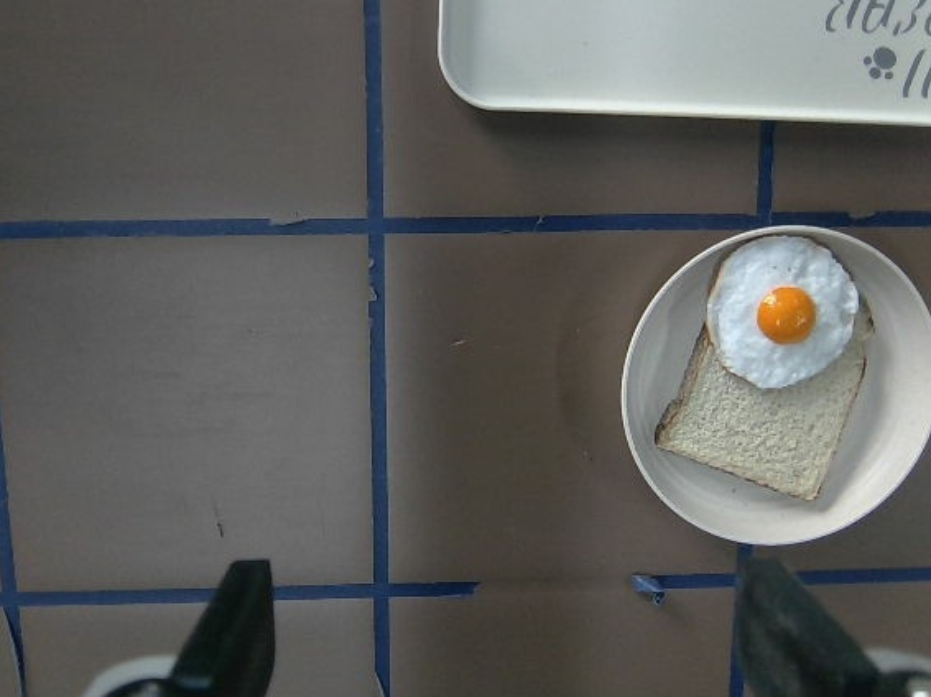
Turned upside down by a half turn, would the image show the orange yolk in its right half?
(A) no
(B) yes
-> (A)
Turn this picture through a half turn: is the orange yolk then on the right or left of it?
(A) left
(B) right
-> (A)
